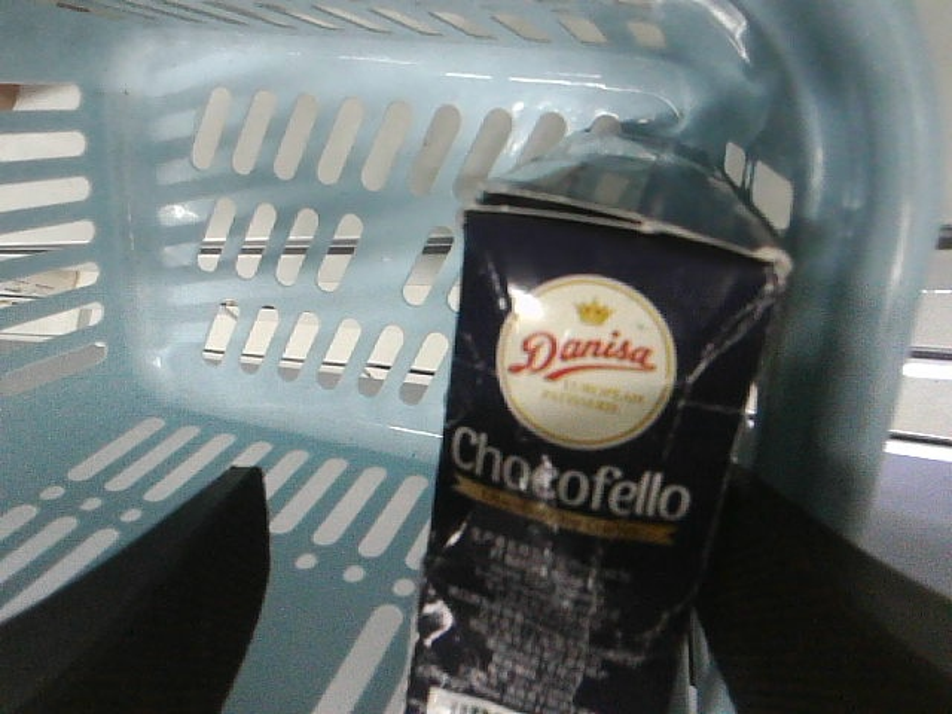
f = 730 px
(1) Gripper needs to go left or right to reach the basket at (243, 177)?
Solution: Hmm, left.
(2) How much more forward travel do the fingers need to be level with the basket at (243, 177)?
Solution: About 18.4 centimeters.
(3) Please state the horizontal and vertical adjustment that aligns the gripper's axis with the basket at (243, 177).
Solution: It's 8.7 centimeters to the left and 2.7 centimeters up in the gripper's frame.
